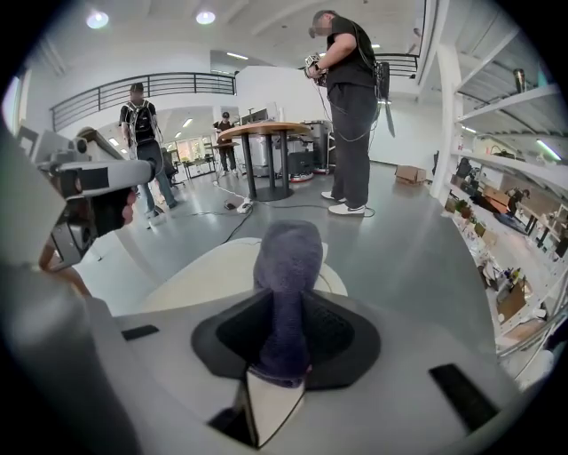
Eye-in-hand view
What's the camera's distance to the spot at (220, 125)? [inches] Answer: around 116.5 inches
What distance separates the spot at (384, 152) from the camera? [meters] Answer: around 3.880 meters
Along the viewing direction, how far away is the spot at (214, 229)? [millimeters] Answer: around 1018 millimeters
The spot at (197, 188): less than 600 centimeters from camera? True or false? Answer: true
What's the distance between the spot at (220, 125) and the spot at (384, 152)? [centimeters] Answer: around 546.8 centimeters
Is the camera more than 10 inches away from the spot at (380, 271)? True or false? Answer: true
